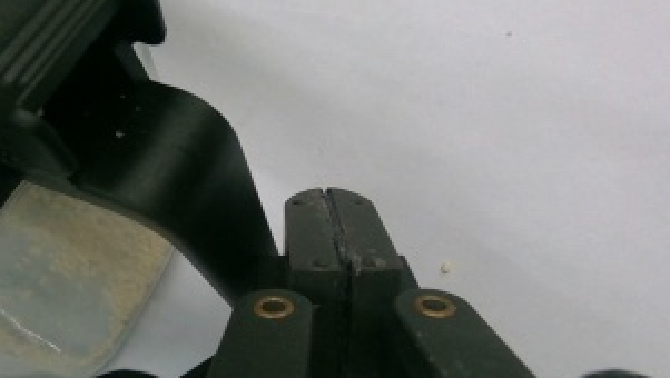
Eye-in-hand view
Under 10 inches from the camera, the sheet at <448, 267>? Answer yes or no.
Yes.
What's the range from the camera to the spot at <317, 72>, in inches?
Roughly 6.4 inches.
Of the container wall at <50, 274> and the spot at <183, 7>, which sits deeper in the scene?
The spot at <183, 7> is farther.
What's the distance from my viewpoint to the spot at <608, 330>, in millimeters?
That's 123 millimeters.
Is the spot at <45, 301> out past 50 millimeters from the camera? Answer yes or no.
Yes.
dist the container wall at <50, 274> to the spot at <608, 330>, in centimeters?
About 14.6 centimeters apart.
